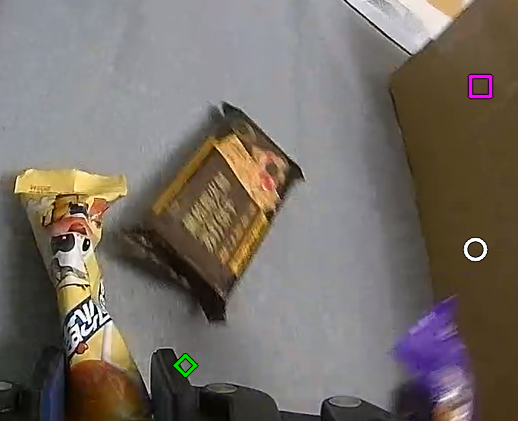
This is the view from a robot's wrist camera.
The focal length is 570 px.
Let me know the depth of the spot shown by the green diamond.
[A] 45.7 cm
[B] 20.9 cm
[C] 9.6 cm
[B]
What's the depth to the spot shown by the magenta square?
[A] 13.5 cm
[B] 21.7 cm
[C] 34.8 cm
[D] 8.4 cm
[C]
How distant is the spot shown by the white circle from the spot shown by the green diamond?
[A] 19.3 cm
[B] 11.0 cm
[A]
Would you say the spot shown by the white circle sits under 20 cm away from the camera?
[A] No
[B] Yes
[A]
